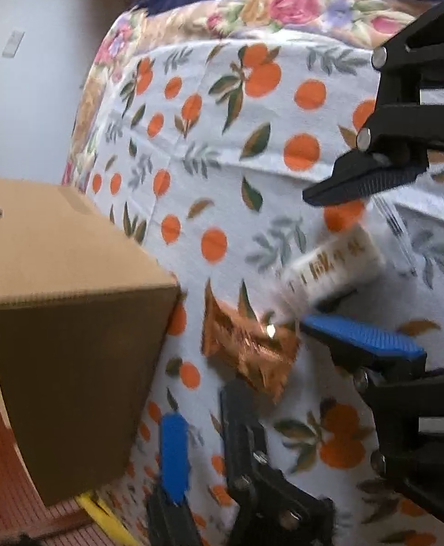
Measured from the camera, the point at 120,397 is 0.200 metres away.
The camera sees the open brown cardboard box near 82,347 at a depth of 0.147 metres.
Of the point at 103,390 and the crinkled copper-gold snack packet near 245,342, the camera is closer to the crinkled copper-gold snack packet near 245,342.
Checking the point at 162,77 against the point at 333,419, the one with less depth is the point at 333,419.
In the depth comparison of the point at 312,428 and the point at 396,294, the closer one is the point at 396,294.
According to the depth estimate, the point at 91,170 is 0.275 metres from the camera.
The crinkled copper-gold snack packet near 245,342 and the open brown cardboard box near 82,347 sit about 0.092 metres from each other.
